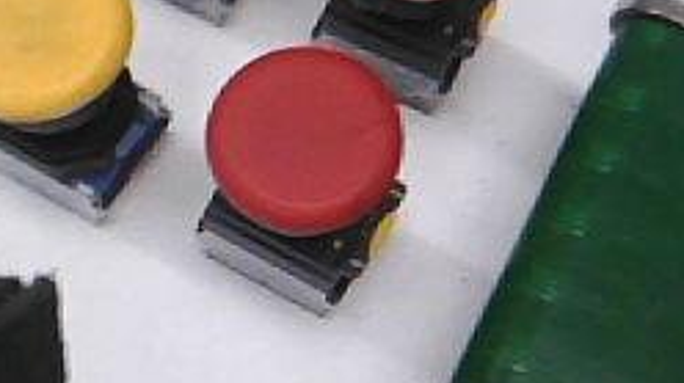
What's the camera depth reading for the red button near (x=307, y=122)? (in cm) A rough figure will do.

26 centimetres.

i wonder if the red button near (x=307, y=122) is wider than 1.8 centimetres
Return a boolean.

True

